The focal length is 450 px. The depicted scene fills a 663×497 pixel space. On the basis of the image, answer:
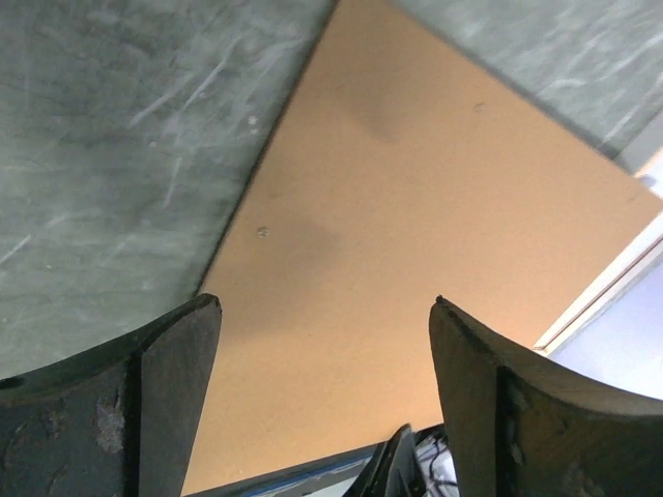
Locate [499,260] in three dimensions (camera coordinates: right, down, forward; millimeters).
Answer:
(120, 9, 314)

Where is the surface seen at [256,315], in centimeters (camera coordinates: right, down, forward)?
(-3.7, 3.3, 22.3)

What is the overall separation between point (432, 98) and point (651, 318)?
33.25 inches

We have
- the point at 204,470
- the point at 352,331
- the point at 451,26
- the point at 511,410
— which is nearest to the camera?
the point at 511,410

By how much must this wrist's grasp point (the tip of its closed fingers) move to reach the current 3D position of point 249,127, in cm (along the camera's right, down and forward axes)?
(-2.5, -6.0, 0.6)

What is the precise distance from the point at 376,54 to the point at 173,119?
75 mm

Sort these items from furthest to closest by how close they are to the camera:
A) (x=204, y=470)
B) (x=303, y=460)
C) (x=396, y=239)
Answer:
1. (x=303, y=460)
2. (x=204, y=470)
3. (x=396, y=239)

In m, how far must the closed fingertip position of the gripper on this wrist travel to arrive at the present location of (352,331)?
0.13

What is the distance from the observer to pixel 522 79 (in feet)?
0.70

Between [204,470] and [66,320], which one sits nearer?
[66,320]

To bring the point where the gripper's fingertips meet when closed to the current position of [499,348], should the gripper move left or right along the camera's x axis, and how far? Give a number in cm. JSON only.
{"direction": "right", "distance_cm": 4.0}

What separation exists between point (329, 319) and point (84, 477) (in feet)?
0.62

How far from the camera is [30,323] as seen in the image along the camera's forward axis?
164 millimetres

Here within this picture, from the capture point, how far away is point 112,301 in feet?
0.58

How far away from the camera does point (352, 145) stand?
0.18m

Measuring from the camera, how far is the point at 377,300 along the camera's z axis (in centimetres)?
27.0

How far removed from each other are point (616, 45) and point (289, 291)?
21.9cm

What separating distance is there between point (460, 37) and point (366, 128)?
2.03 inches

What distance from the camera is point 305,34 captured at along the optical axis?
142 millimetres

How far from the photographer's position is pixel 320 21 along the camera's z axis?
0.464ft

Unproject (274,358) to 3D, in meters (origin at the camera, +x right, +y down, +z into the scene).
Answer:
(-0.033, 0.063, 0.256)

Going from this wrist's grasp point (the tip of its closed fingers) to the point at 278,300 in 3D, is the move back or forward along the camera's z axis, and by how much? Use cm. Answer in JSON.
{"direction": "forward", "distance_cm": 7.5}

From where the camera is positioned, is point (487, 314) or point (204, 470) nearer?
point (204, 470)

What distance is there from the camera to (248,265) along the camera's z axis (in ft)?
0.65

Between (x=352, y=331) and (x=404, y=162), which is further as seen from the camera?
(x=352, y=331)

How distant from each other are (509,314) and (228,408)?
0.25 metres

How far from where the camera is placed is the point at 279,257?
20.5 cm
